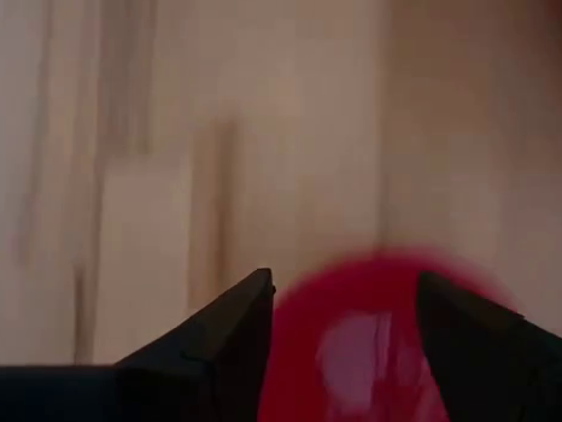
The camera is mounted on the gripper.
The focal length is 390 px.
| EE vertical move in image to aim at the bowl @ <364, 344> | Down. |
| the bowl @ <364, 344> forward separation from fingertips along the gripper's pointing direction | 5.9cm. |
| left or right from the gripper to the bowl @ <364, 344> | Right. |
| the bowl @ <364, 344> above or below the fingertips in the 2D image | Below. |
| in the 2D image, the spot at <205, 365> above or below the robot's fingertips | Below. |
